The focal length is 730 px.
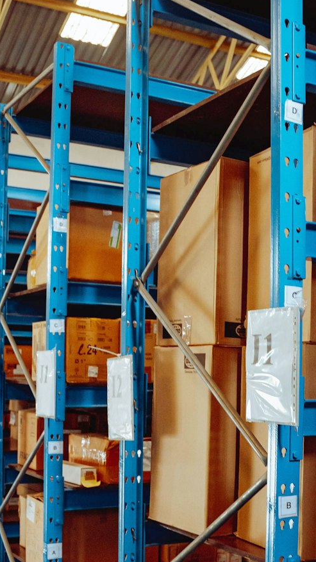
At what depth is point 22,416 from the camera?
5.06m

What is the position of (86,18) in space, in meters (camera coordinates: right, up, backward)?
(-1.02, 3.75, -11.04)

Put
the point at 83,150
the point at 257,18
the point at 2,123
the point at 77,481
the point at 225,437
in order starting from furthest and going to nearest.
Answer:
the point at 83,150 > the point at 2,123 > the point at 77,481 > the point at 257,18 > the point at 225,437

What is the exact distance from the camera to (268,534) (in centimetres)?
222

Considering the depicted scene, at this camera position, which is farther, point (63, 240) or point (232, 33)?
point (63, 240)

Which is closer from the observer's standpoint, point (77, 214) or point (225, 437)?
point (225, 437)

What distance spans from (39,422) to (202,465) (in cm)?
238

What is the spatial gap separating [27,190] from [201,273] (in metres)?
3.84

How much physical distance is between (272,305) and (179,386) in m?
0.84

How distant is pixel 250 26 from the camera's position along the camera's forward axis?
11.2ft

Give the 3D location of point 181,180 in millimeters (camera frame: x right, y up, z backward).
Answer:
(101, 432, -3253)

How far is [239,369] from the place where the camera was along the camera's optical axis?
9.52 feet

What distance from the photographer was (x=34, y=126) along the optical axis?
5.18 meters

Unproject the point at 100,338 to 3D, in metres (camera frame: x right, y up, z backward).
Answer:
(-0.36, -0.36, -4.56)

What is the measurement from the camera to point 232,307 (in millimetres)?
2905

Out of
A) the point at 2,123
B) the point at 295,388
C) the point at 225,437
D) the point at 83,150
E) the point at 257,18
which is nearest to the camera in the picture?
the point at 295,388

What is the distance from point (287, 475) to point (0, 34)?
9.98 metres

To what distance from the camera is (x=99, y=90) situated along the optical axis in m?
4.39

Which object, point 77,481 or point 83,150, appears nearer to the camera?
point 77,481

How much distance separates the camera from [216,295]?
9.43 ft

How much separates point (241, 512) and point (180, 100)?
2.50 m

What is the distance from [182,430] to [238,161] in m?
1.12

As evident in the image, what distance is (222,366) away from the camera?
2.87 metres
